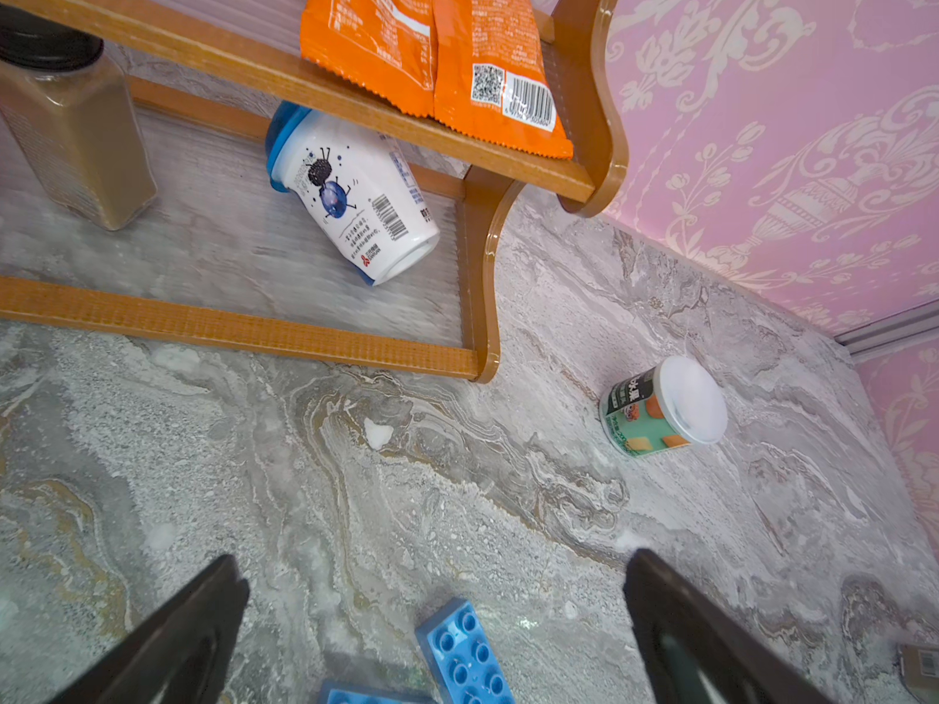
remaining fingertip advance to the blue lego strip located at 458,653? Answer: It's 2.4in.
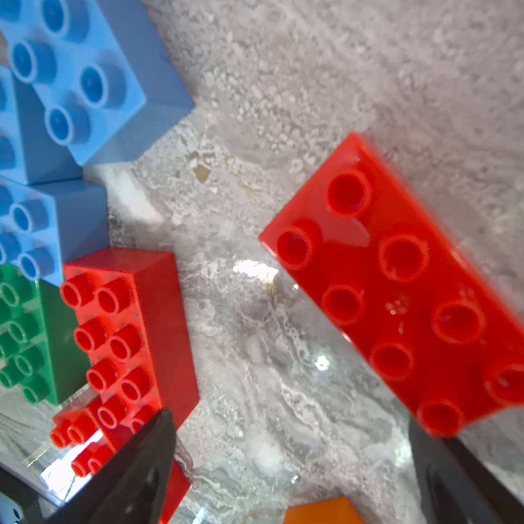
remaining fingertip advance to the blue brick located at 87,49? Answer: It's 0.9in.
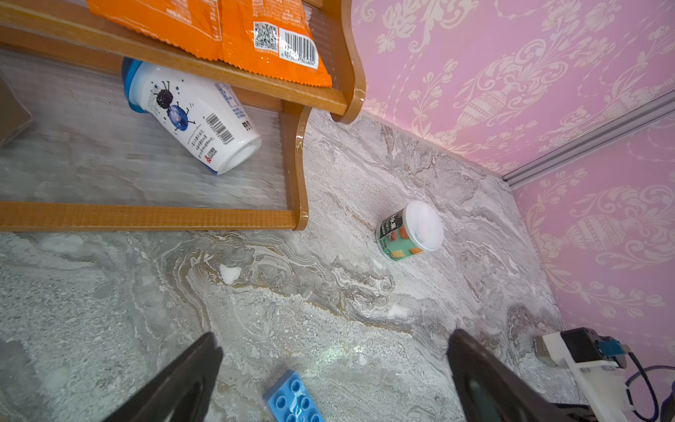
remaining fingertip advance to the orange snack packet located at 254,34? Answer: It's 4.8in.
